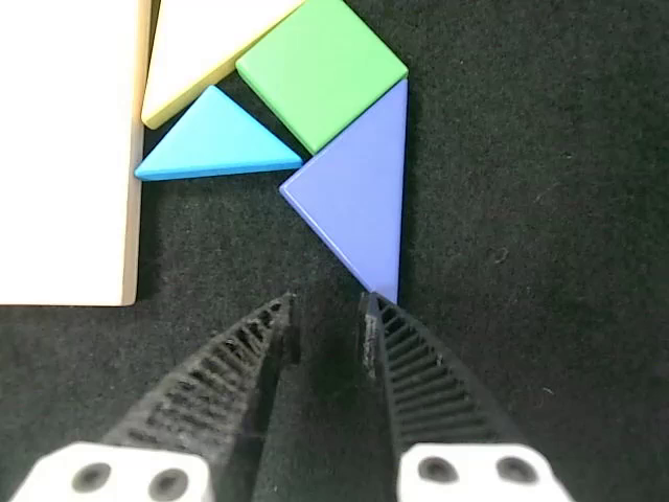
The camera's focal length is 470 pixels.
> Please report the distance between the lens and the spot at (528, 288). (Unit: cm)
I'd say 13.7cm.
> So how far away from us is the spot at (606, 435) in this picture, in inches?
Roughly 5.3in.
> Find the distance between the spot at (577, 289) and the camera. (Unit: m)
I'd say 0.137m.
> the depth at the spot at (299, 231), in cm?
Looks like 13.9cm.
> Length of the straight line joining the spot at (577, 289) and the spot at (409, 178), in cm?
Close to 5.8cm.
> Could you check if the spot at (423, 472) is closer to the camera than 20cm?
yes
